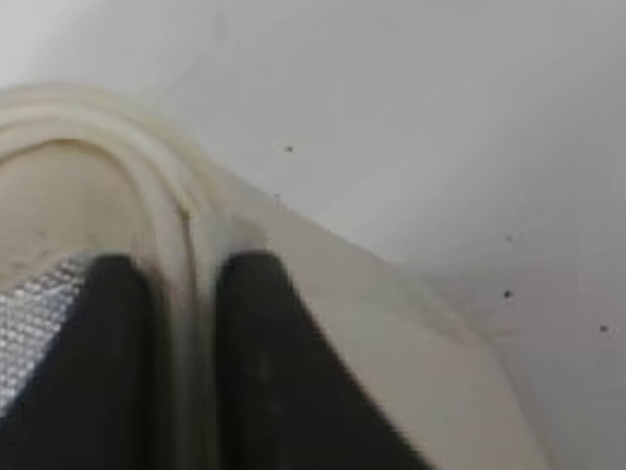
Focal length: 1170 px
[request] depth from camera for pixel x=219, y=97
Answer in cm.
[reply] 26.2 centimeters.
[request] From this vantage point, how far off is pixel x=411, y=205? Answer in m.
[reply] 0.243 meters.
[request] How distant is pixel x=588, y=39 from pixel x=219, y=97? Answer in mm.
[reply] 80 millimeters.
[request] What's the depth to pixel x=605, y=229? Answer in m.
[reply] 0.228 meters.
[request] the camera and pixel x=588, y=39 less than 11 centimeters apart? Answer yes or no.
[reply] No.
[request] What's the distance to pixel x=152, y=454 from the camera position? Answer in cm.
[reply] 10.2 centimeters.
